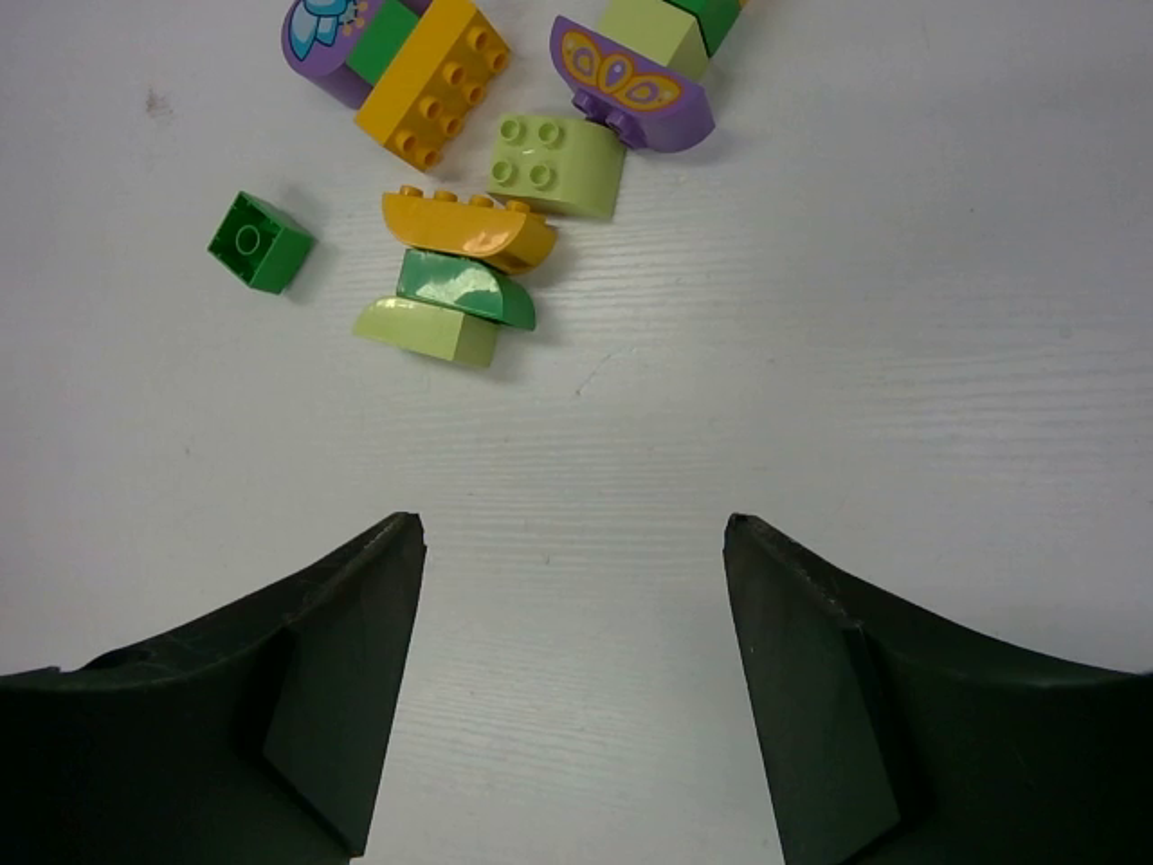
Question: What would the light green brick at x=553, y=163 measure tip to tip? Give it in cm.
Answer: About 5.0 cm.

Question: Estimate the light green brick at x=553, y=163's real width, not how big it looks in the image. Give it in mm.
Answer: Looks like 34 mm.

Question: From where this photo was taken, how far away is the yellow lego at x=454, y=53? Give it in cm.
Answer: I'd say 26.9 cm.

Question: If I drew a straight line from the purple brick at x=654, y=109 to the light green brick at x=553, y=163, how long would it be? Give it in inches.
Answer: Estimated: 1.7 in.

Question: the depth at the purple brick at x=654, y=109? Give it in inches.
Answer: 9.5 in or so.

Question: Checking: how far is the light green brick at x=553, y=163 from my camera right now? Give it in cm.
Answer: 26.5 cm from the camera.

